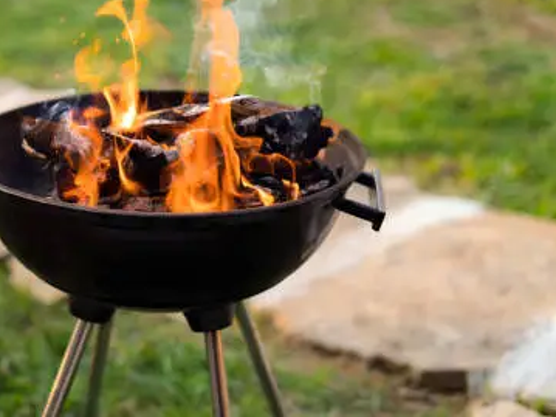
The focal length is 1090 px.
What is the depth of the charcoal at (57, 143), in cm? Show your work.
Opposite edges: (21, 128), (93, 149)
Actual size ~ 14.2 cm
Apparent size = sqrt((93 - 21)**2 + (149 - 128)**2) = 75 px
Distance = focal length * actual size / apparent size = 1090 * 14.2 / 75 = 206.4 cm
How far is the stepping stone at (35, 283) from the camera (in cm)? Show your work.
Opposite edges: (8, 260), (62, 300)
Actual size ~ 20.6 cm
Apparent size = sqrt((62 - 8)**2 + (300 - 260)**2) = 67 px
Distance = focal length * actual size / apparent size = 1090 * 20.6 / 67 = 335.1 cm
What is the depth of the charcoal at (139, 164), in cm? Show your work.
Opposite edges: (103, 133), (177, 156)
Actual size ~ 14.0 cm
Apparent size = sqrt((177 - 103)**2 + (156 - 133)**2) = 77 px
Distance = focal length * actual size / apparent size = 1090 * 14.0 / 77 = 198.2 cm
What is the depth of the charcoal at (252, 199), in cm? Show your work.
Opposite edges: (236, 208), (264, 205)
Actual size ~ 5.2 cm
Apparent size = sqrt((264 - 236)**2 + (208 - 205)**2) = 28 px
Distance = focal length * actual size / apparent size = 1090 * 5.2 / 28 = 202.4 cm
